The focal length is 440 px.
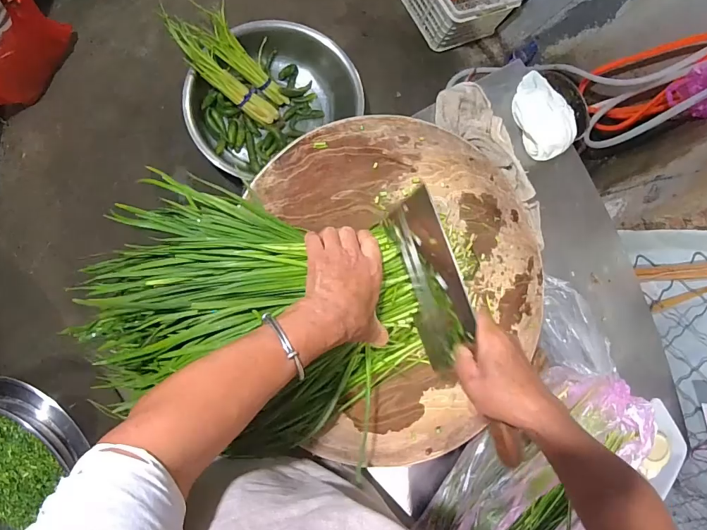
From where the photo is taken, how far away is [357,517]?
0.879 ft

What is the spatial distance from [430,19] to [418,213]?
1.345 meters

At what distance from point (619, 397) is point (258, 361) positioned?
535mm

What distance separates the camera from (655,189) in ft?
3.007

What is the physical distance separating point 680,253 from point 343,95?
1.131 meters

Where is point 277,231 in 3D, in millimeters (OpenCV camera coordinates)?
(-87, -38, 495)

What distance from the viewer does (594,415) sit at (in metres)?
0.549

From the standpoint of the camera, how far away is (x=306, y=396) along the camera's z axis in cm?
48.3

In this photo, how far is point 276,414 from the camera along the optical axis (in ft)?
1.563

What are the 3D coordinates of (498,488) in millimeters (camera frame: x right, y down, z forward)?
(204, 323, 544)

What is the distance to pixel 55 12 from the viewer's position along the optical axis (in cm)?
111.2

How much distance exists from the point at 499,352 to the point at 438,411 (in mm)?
221

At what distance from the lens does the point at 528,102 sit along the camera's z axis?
0.712 meters

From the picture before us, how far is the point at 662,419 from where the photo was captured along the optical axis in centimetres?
69.1

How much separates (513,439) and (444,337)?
0.444ft

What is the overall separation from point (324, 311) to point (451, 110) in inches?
18.13

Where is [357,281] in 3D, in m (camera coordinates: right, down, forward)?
(0.004, 0.017, 0.435)

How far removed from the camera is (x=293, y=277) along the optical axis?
1.506 ft
